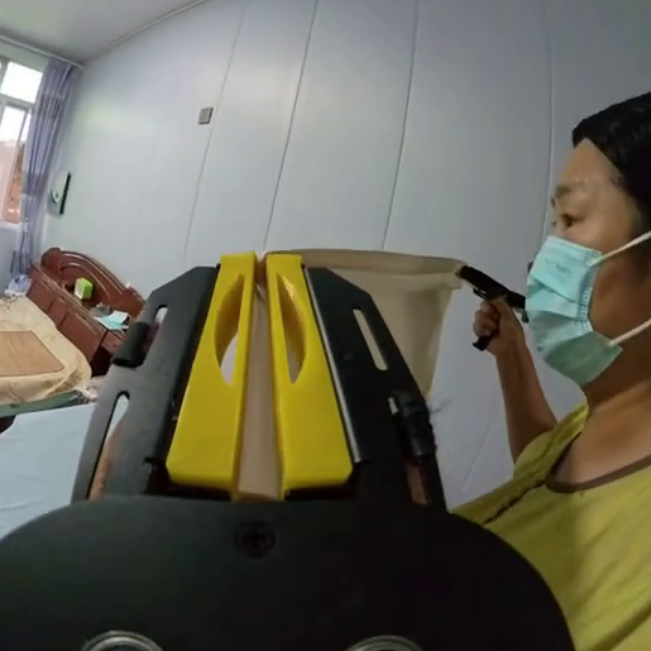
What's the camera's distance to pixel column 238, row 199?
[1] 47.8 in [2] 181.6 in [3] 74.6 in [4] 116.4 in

3

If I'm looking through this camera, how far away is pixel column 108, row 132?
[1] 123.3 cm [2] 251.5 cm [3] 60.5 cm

2

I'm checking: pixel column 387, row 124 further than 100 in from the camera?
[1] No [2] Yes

1

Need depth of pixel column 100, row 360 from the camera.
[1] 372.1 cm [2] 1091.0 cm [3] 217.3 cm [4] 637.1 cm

3

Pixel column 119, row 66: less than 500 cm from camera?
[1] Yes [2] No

1

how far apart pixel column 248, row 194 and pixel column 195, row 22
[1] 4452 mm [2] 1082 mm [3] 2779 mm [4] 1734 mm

4

